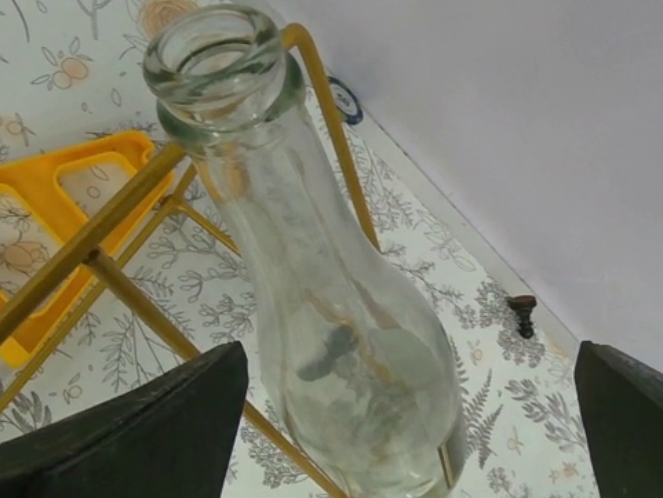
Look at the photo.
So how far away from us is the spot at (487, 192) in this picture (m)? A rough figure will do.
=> around 0.42 m
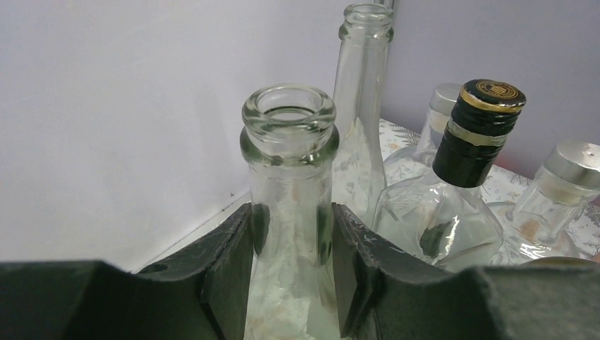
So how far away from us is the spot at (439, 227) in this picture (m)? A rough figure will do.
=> around 0.18 m
